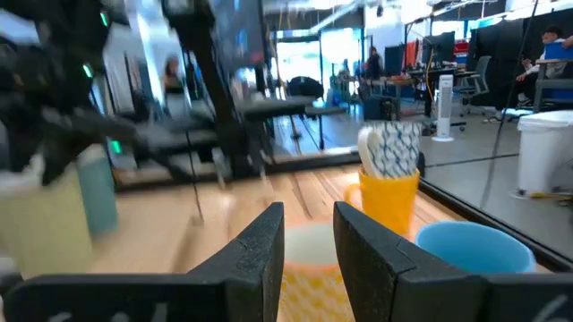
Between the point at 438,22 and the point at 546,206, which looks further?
the point at 438,22

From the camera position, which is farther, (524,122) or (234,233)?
(524,122)

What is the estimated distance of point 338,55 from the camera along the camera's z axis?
15.690 feet

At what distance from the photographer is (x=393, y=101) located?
424.2cm

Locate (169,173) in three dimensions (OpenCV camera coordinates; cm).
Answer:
(-31.6, 3.0, 79.3)

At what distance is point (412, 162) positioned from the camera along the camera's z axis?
439 mm

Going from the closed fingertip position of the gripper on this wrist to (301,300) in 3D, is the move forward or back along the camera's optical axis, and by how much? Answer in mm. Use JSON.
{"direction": "forward", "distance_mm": 135}

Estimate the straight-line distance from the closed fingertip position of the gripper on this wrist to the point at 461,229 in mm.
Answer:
254

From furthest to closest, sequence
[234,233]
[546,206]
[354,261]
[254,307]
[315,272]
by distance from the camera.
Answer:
[546,206] → [234,233] → [315,272] → [354,261] → [254,307]

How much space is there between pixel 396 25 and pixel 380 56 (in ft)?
1.802

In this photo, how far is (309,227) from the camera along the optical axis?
30.3cm

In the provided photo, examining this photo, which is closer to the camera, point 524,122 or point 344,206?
point 344,206

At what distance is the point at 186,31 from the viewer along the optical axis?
561 millimetres

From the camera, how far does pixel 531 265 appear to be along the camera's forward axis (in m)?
0.230

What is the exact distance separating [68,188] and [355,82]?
486.1cm

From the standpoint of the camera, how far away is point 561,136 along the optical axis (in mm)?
2385

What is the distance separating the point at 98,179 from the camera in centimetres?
44.9

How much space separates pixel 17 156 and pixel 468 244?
488mm

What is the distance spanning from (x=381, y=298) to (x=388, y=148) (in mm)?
395

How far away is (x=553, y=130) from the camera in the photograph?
236.2 centimetres

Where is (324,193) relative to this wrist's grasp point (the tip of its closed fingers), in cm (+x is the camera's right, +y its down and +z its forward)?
(7.4, 4.7, 51.1)

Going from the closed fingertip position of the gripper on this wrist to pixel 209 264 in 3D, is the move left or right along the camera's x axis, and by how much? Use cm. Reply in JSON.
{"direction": "left", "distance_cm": 2.7}

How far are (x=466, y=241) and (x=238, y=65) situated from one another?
1.186 m

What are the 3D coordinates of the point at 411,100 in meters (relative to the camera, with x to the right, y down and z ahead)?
(1.997, -0.985, 4.559)

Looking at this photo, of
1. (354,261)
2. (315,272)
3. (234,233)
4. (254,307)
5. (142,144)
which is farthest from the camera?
(142,144)

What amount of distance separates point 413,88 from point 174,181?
4.557 meters

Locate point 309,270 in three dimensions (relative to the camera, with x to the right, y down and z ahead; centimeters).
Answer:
(1.9, 8.6, 23.0)
